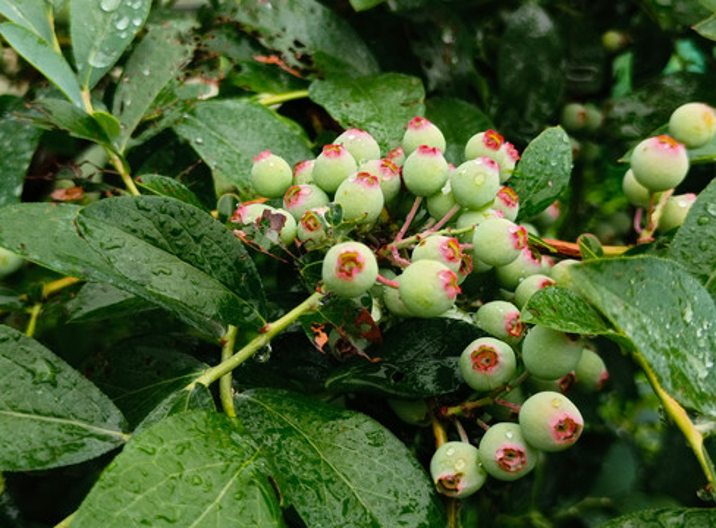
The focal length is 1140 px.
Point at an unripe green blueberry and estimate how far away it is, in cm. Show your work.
Pixel: (550, 421)
Edges: (523, 407), (578, 437)
Span in pixels = sqrt((578 - 523)^2 + (437 - 407)^2) = 63 px
Real span: about 1.2 cm
Depth = focal length * real span / span in pixels = 1140 * 1.2 / 63 = 21.7 cm
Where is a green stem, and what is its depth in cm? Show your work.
Pixel: (257, 342)
Edges: (187, 389), (324, 294)
Span in pixels = sqrt((324 - 187)^2 + (389 - 294)^2) = 167 px
Real span: about 3.4 cm
Depth = focal length * real span / span in pixels = 1140 * 3.4 / 167 = 23.2 cm
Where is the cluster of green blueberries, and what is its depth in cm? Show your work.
Pixel: (452, 257)
Edges: (267, 151), (602, 385)
Span in pixels = sqrt((602 - 267)^2 + (385 - 151)^2) = 409 px
Real span: about 8.2 cm
Depth = focal length * real span / span in pixels = 1140 * 8.2 / 409 = 22.9 cm
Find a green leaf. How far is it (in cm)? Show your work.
Pixel: (176, 260)
Edges: (88, 206), (264, 321)
Span in pixels = sqrt((264 - 88)^2 + (321 - 206)^2) = 210 px
Real span: about 4.0 cm
Depth = focal length * real span / span in pixels = 1140 * 4.0 / 210 = 21.7 cm
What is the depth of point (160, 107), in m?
0.285
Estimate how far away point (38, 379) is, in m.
0.224
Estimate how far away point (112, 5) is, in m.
0.273
